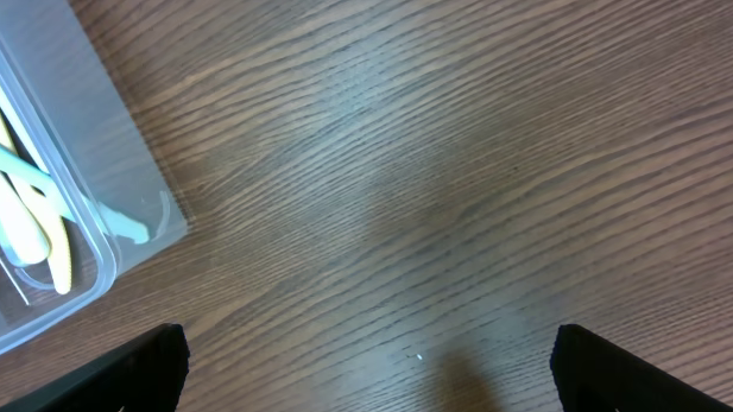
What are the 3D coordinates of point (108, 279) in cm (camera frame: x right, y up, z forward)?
(-13.1, -3.7, 19.3)

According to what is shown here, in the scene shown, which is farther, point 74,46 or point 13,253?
point 13,253

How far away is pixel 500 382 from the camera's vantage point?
28.7 cm

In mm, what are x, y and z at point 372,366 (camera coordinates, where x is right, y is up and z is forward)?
(5, -123, 295)

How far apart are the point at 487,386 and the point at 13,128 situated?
40.7 cm

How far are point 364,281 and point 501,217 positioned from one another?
0.355 ft

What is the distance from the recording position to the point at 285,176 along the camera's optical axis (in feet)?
0.911

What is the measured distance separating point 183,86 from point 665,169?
33.5 cm

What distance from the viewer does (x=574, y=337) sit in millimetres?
86

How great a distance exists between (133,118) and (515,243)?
0.291m

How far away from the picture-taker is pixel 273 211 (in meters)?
0.283

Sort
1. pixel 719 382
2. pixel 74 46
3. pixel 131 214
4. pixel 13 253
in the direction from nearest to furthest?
1. pixel 131 214
2. pixel 74 46
3. pixel 719 382
4. pixel 13 253

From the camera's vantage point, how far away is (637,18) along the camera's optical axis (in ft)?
0.791

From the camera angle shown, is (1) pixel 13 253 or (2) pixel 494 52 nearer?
(2) pixel 494 52

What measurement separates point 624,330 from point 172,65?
1.222 ft

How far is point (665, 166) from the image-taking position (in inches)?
9.96

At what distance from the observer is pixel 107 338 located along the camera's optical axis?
31.3 cm

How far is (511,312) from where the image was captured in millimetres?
278

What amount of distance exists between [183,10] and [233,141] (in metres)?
0.097

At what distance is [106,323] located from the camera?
311 mm

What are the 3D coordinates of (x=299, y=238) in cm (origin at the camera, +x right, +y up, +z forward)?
(-4.9, -2.4, 28.4)

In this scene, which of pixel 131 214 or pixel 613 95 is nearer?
pixel 131 214

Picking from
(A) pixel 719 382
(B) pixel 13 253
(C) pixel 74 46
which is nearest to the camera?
(C) pixel 74 46
